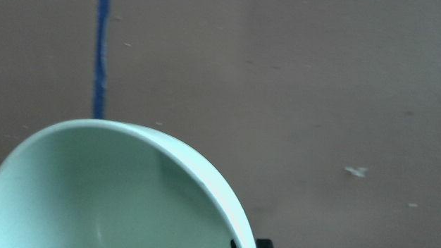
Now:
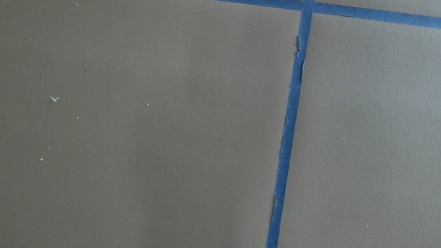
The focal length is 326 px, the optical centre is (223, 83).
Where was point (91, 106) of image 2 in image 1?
[430, 176]
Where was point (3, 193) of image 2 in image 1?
out of view
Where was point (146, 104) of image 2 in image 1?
out of view
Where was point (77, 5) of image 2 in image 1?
out of view
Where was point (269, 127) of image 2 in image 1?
out of view
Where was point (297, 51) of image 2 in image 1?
out of view
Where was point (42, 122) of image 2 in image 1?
[335, 212]
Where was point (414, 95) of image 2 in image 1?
out of view
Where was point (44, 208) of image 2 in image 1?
out of view
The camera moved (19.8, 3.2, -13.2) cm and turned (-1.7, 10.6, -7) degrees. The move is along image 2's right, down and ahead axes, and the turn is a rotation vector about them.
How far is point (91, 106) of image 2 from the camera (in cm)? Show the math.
In image 1: (430, 176)
Lens distortion: small
With the camera's turn undone = (430, 176) rotated by (1.7, -10.6, 7) degrees = (342, 177)
Disparity in x = 342 − 91 = 251 px
Pixels from centre = 342 − 223 = 119 px
Depth = (focal length × move right − pixels from centre × move ahead) / disparity = (326 × 19.8 − 119 × (-13.2)) / 251 = (6454.8 − (-1570.8)) / 251 = 8025.6 / 251 = 32.0 cm
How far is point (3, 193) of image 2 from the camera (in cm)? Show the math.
In image 1: out of view, so can't triangulate
Estimated depth ≈ 32.2 cm
